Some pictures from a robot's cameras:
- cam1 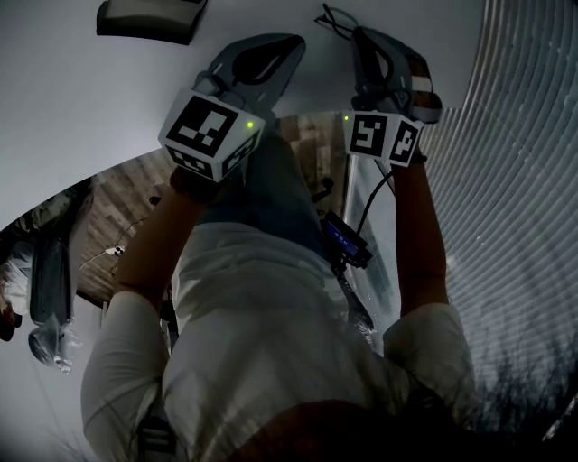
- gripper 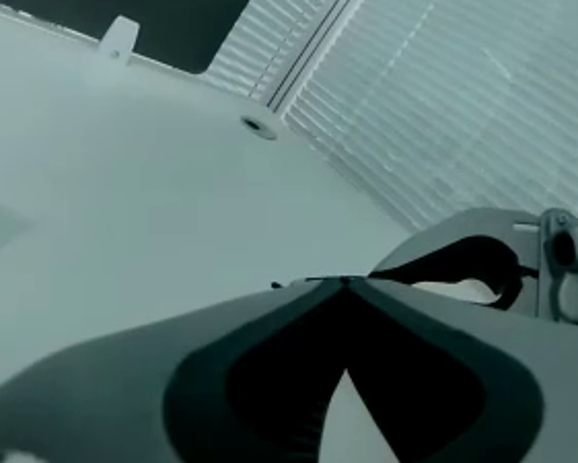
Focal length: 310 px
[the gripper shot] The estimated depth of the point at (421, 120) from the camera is 497 mm.
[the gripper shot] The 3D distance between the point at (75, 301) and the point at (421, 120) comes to 538 mm.
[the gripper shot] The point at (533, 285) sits 152 mm from the camera.
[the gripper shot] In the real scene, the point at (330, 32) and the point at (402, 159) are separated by 315 mm, point to point.
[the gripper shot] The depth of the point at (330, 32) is 551 mm.
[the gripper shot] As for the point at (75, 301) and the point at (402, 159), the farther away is the point at (402, 159).
